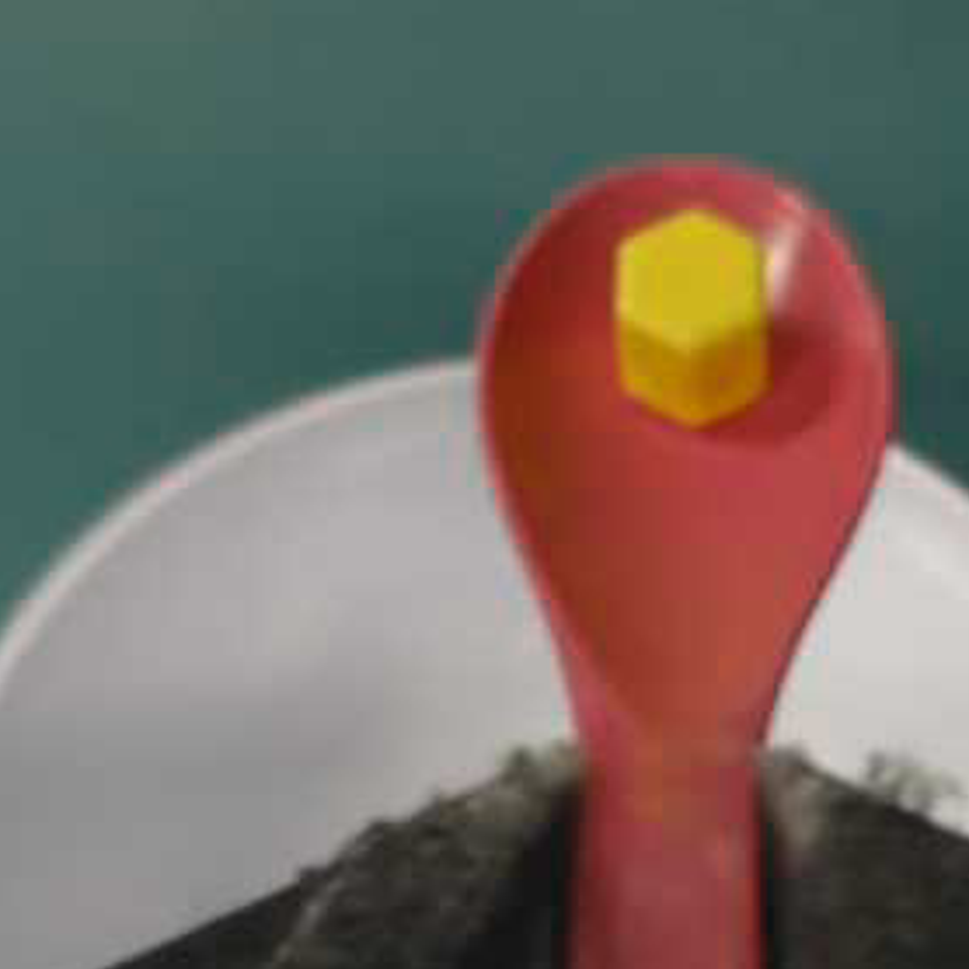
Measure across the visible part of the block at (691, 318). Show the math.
Actual span: about 1.2 cm
Edges: (615, 318), (772, 318)
Apparent span = 772 - 615 = 157 px
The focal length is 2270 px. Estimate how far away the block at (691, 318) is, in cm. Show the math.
Depth = focal length * actual span / apparent span = 2270 * 1.2 / 157 = 17.4 cm
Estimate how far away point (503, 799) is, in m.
0.145
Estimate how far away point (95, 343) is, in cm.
38.2
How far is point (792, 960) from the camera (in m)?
0.134
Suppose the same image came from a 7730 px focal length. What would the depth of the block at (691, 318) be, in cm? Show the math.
Depth = focal length * actual span / apparent span = 7730 * 1.2 / 157 = 59.1 cm
